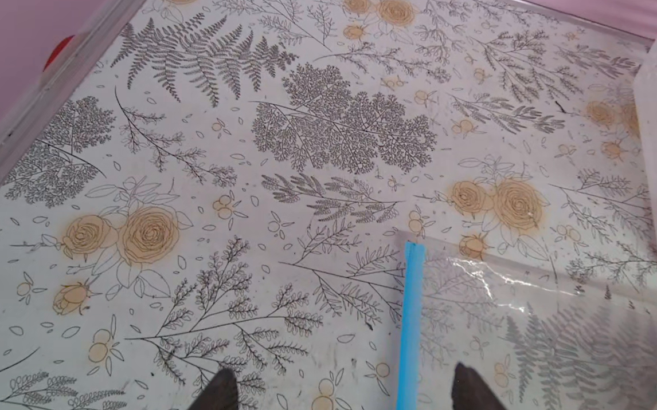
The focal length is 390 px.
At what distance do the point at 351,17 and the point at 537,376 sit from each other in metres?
0.328

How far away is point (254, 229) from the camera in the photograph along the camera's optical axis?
285mm

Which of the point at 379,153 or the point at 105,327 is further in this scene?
the point at 379,153

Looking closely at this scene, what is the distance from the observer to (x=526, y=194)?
0.310 m

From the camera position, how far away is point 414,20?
381 millimetres

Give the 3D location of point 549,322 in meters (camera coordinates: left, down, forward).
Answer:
(-0.157, 0.077, 0.272)

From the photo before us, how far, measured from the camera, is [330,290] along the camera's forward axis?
27.2 centimetres

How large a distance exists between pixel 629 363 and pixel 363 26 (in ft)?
1.111

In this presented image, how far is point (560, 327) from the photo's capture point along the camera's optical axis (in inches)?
10.66

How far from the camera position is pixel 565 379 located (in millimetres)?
258

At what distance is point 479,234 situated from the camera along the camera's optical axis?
0.963 ft

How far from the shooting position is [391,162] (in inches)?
12.33

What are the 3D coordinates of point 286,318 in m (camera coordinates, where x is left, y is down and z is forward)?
(0.027, 0.069, 0.263)

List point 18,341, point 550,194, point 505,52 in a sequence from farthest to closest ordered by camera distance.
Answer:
point 505,52 → point 550,194 → point 18,341

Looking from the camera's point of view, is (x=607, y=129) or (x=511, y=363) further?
(x=607, y=129)

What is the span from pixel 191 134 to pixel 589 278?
0.325 meters

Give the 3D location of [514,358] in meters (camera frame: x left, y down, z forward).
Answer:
(-0.126, 0.096, 0.261)

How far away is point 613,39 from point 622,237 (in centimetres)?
22.8

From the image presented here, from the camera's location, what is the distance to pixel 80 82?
0.325 meters

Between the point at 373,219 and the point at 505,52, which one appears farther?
the point at 505,52

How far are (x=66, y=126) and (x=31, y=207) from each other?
64 millimetres

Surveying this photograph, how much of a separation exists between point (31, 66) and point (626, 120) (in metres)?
0.552

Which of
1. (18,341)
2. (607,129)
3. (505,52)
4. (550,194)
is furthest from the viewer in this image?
(505,52)
